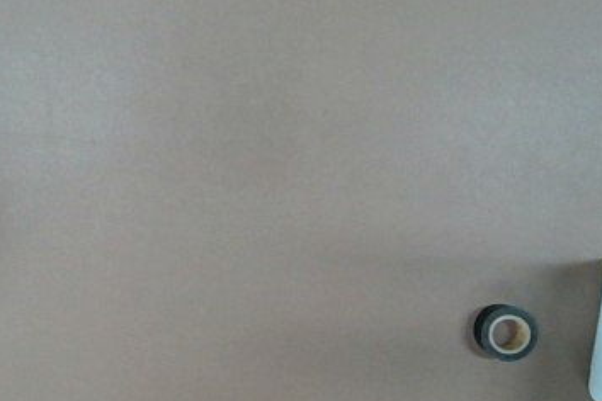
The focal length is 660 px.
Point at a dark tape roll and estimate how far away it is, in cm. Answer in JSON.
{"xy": [521, 340], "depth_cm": 60.9}
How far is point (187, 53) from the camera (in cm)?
59.1
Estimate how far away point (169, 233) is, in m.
0.613
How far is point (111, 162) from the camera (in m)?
0.604
